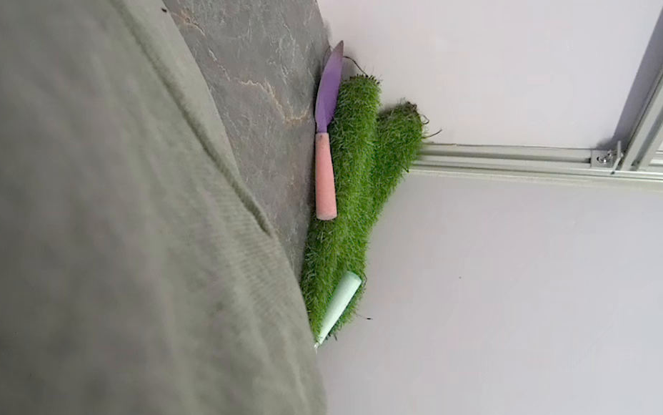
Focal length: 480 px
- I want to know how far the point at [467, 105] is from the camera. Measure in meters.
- 0.744 meters
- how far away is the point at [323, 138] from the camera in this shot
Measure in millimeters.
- 621 millimeters
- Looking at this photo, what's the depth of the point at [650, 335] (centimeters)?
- 69.0 centimeters
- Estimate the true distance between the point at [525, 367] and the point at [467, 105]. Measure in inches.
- 14.0 inches
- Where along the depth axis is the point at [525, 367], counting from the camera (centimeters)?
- 70.3 centimeters
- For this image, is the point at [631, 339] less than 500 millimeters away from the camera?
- Nope
